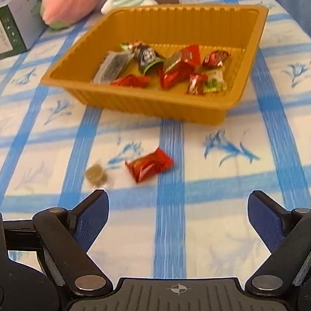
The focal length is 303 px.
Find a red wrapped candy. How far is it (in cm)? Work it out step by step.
Pixel: (149, 164)
Endpoints: (130, 174), (169, 156)
Size in pixels = sqrt((169 - 130)^2 + (174 - 156)^2) = 43 px
Real size ≈ 4.6 cm
Depth = focal length * real size / size in pixels = 303 * 4.6 / 43 = 32.4 cm
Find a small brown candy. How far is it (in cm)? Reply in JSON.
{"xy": [96, 175], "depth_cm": 32.0}
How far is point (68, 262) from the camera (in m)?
0.064
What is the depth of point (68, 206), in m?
0.308
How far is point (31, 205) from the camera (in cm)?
31.7
